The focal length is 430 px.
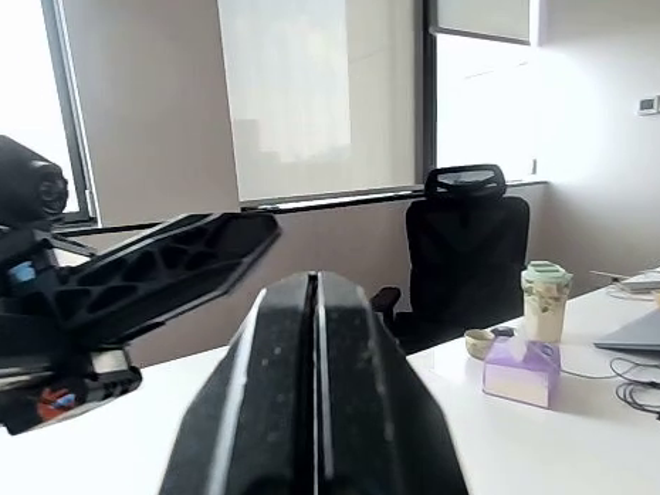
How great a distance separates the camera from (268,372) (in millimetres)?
64

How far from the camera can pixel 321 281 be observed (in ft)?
0.30

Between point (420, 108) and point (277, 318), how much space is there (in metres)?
2.14

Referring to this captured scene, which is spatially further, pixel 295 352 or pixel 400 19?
pixel 400 19

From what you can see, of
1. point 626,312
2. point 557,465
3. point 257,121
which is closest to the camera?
point 557,465

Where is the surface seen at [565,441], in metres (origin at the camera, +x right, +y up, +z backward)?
(0.319, -0.263, -0.578)

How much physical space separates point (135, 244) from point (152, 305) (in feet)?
0.08

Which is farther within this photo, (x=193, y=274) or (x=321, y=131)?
(x=321, y=131)

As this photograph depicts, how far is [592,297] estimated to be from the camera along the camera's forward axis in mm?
1137

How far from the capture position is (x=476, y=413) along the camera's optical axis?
0.65 meters

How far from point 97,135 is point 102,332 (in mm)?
1272

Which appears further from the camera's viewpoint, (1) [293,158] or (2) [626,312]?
(1) [293,158]

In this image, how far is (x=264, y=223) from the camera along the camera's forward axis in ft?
0.52

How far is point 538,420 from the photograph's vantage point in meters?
0.63

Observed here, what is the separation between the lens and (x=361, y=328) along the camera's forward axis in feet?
0.23

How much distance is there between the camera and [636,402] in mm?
660

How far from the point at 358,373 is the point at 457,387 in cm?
72.7

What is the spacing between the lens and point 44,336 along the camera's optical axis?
149mm

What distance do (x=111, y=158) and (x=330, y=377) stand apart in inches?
54.46

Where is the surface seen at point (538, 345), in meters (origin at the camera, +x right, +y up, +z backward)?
(0.351, -0.165, -0.722)

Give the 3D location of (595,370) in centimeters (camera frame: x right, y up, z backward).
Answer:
(47.0, -21.9, -76.1)

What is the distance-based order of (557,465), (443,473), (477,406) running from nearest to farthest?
(443,473), (557,465), (477,406)

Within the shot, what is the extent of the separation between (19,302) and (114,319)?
0.04m
